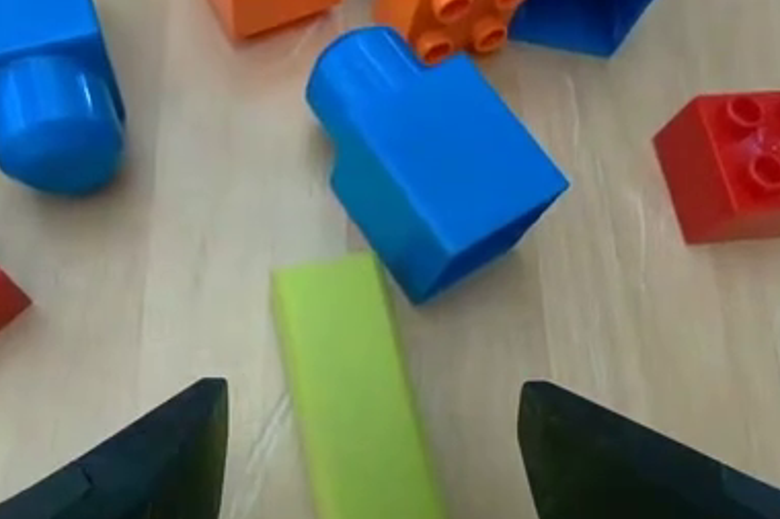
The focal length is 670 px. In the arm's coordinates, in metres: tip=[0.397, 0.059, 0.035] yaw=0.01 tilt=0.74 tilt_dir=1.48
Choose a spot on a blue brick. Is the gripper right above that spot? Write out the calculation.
Blue brick: pixel (444, 154)
Where the gripper would land: (357, 445)
Gap right in the picture ≈ 0.017 m
Gap up in the picture ≈ 0.056 m
Picture right, in the arm's axes = (cos(yaw), sin(yaw)) = (cos(0.01), sin(0.01)) = (1.000, 0.010)
Picture up, in the arm's axes = (-sin(yaw), cos(yaw)) = (-0.010, 1.000)
Move = gap right × picture right + gap up × picture up = 0.017 × (1.000, 0.010) + 0.056 × (-0.010, 1.000) = (0.016, 0.056) m
Target = tip + move = (0.397, 0.059) + (0.016, 0.056) = (0.413, 0.115) m
Length of the move = √(0.016² + 0.056²) = 0.058 m
Lined up (within 0.02 m)? 0.058 ≥ 0.02, so no
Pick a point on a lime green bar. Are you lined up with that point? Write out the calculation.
Lime green bar: pixel (368, 440)
Where the gripper would land: (357, 445)
Gap right in the picture ≈ 0.002 m
Gap up in the picture ≈ 0.001 m
Picture right, in the arm's axes = (cos(yaw), sin(yaw)) = (cos(0.01), sin(0.01)) = (1.000, 0.010)
Picture up, in the arm's axes = (-sin(yaw), cos(yaw)) = (-0.010, 1.000)
Move = gap right × picture right + gap up × picture up = 0.002 × (1.000, 0.010) + 0.001 × (-0.010, 1.000) = (0.002, 0.001) m
Target = tip + move = (0.397, 0.059) + (0.002, 0.001) = (0.399, 0.060) m
Length of the move = √(0.002² + 0.001²) = 0.002 m
Lined up (within 0.02 m)? 0.002 < 0.02, so yes
